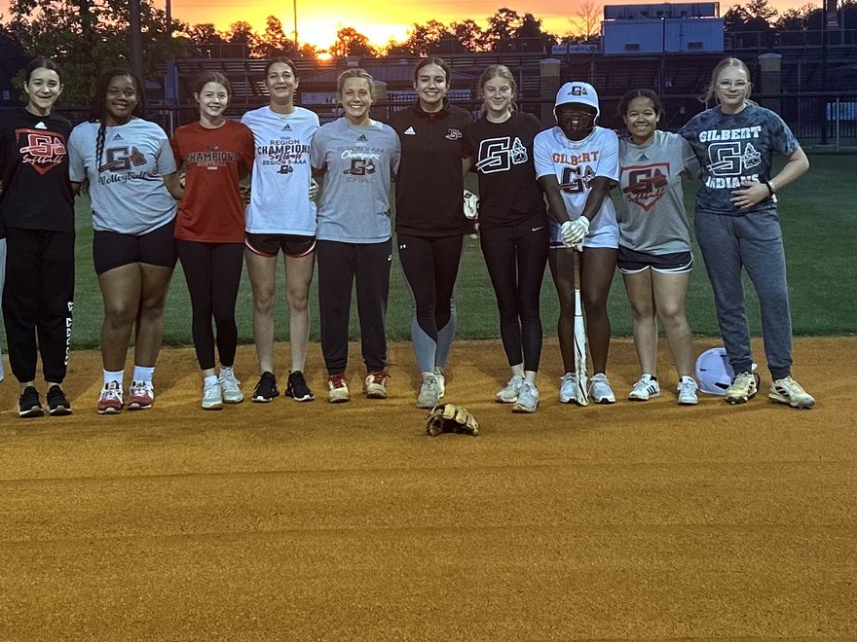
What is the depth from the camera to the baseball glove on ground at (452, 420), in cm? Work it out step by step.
Edges: (425, 424), (478, 423)
Physical size parallel to the image plane ~ 27.2 cm
Size in the image = sqrt((478 - 425)**2 + (424 - 423)**2) = 53 px
Focal length ~ 1000 px
Distance = focal length * physical size / size in the image = 1000 * 27.2 / 53 = 513.2 cm
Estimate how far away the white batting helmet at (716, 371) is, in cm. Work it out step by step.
Edges: (714, 347), (714, 396)
Physical size parallel to the image plane ~ 29.2 cm
Size in the image = 396 - 347 = 49 px
Distance = focal length * physical size / size in the image = 1000 * 29.2 / 49 = 595.9 cm
